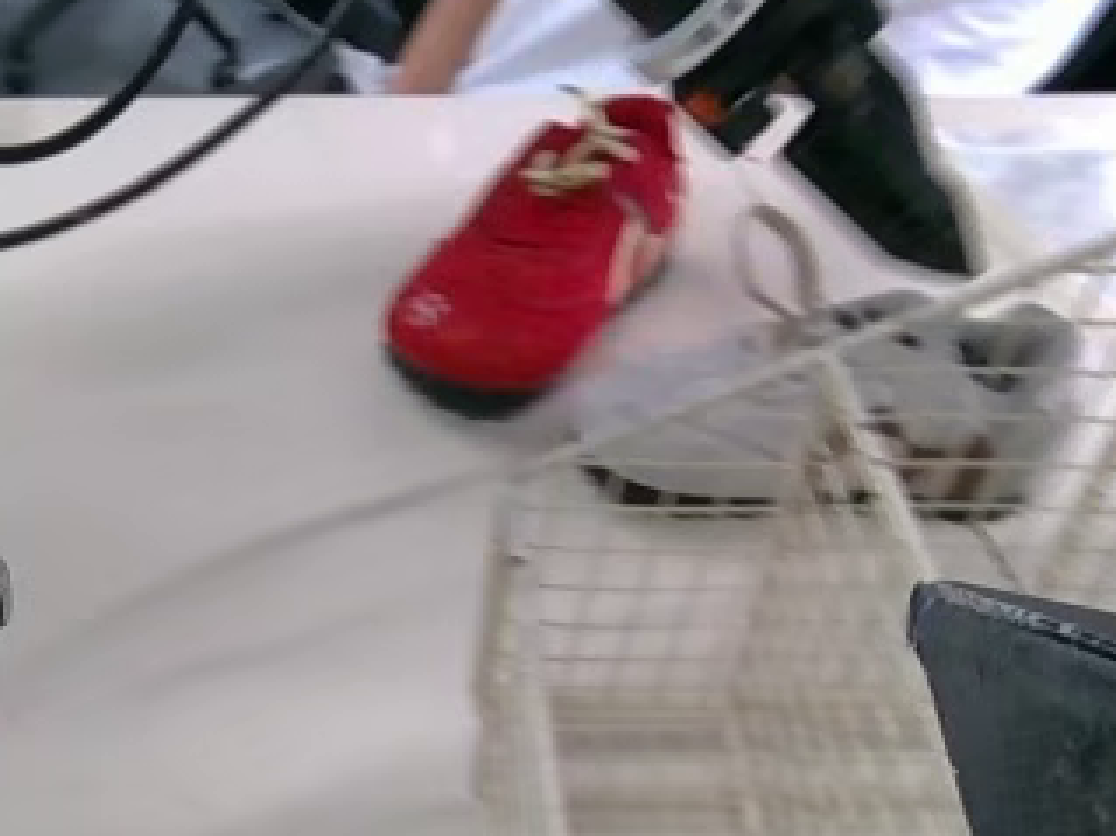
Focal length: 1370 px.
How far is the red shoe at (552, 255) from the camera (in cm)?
52.9
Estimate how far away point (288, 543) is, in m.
0.43
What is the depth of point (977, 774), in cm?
9.2
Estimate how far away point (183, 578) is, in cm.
41.4
